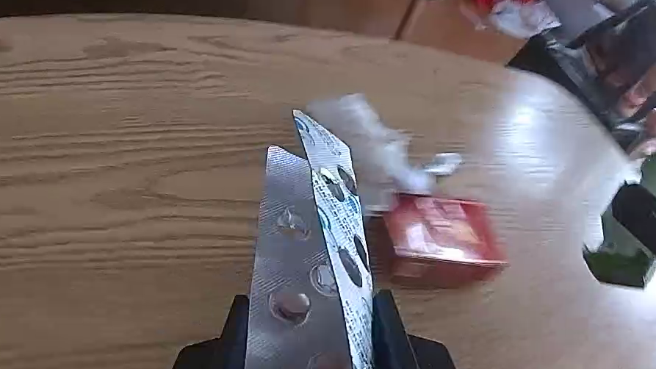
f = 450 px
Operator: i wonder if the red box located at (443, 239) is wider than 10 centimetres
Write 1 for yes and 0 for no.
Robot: 0
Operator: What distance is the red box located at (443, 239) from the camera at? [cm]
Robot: 27.8 centimetres, roughly.
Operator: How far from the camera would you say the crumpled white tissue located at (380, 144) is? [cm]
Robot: Roughly 29.1 centimetres.
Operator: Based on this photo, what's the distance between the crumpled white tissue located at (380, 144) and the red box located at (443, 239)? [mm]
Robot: Close to 74 millimetres.
